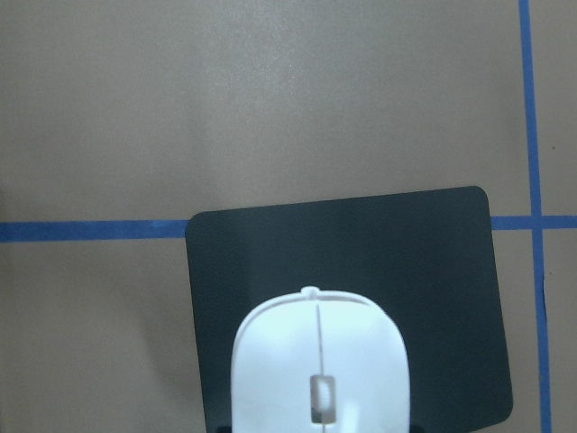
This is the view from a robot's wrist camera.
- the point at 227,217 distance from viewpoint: 0.240 m
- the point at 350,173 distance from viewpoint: 0.265 m
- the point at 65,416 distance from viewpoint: 0.210 m
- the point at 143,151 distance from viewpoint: 0.228 m
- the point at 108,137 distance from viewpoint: 0.223 m
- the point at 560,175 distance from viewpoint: 0.320 m
